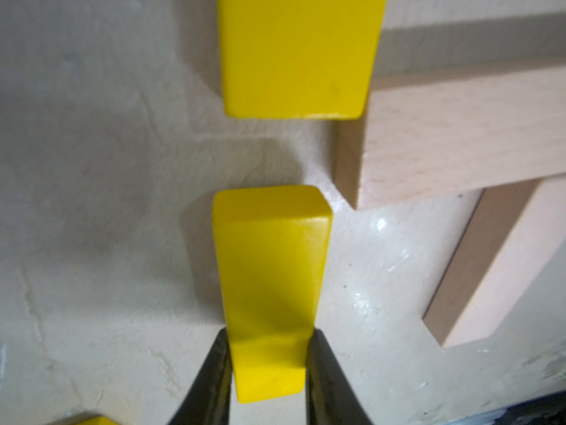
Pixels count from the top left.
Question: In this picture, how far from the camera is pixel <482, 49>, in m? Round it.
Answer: 0.06m.

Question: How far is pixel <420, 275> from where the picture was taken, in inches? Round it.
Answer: 5in.

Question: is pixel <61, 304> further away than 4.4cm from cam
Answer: Yes.

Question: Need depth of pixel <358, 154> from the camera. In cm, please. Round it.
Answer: 6cm.

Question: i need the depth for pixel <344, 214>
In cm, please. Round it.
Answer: 9cm.

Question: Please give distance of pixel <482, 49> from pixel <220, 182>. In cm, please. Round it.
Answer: 8cm.

